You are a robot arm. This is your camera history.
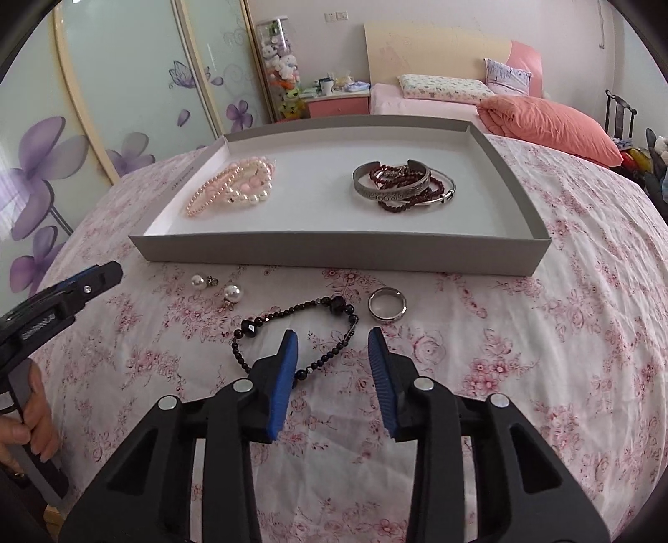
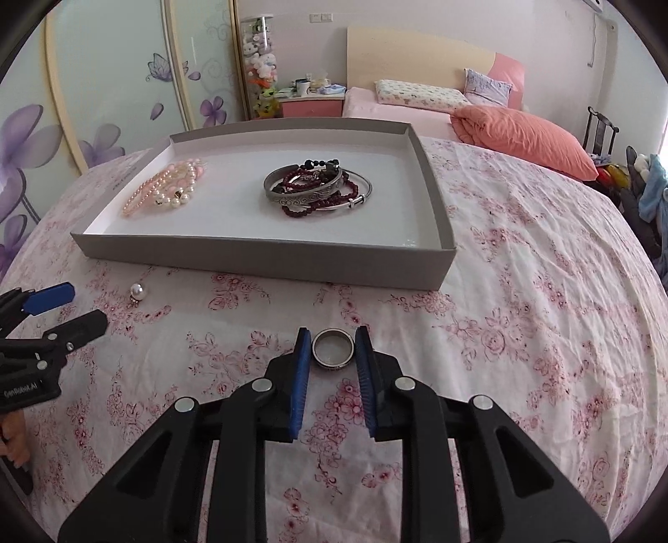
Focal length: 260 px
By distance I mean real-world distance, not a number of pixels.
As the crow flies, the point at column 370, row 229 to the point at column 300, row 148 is 6.1 in.
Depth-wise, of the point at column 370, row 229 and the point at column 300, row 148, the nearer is the point at column 370, row 229.
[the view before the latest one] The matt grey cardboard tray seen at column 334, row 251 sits 5.9 in from the camera.
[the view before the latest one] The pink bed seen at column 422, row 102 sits 49.2 in from the camera.
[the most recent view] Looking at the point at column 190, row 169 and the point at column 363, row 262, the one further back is the point at column 190, row 169.
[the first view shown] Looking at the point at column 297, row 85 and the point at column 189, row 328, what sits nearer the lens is the point at column 189, row 328.
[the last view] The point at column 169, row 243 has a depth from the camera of 5.5 in.
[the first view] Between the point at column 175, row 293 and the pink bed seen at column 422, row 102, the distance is 64.2 in.
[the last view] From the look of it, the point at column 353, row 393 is 4.4 in from the camera.
